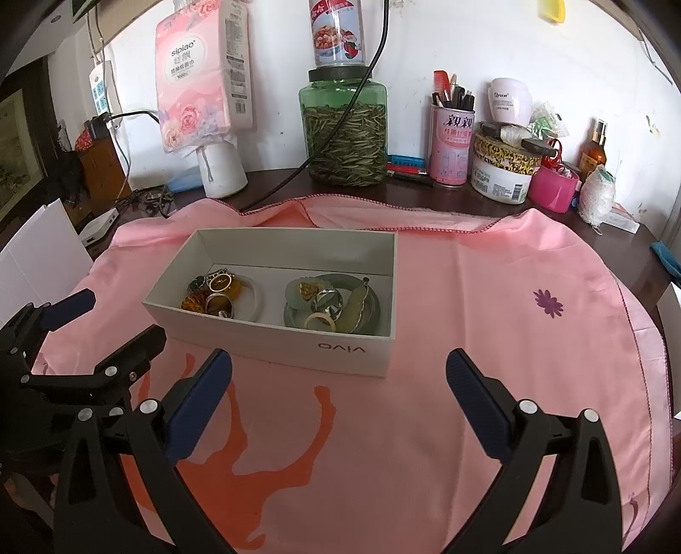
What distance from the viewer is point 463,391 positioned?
0.088 m

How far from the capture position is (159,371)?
0.167 metres

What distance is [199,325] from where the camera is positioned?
160mm

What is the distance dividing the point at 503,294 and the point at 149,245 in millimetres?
428

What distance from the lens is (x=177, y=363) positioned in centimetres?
17.3

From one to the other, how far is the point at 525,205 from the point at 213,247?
1.371ft

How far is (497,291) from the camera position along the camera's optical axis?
0.648 feet

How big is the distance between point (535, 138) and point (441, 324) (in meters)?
0.316

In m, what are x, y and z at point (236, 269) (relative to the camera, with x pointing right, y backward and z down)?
(-0.100, -0.243, -0.009)

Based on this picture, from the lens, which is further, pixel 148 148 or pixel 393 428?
pixel 148 148

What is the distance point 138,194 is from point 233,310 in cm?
55.3

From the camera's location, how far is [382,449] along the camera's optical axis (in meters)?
0.126

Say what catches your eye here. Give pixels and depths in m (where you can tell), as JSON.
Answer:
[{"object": "white open box", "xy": [272, 345], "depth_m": 0.158}, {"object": "green glass jar", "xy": [344, 132]}, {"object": "pink cloth", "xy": [468, 298], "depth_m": 0.196}, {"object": "hanging tissue pack", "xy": [199, 72]}]

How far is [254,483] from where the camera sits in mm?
113

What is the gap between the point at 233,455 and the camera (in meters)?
0.126

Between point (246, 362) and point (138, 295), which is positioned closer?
point (246, 362)

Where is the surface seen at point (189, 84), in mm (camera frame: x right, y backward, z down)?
(-206, -242, -269)

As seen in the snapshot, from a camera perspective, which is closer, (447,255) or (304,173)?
(447,255)
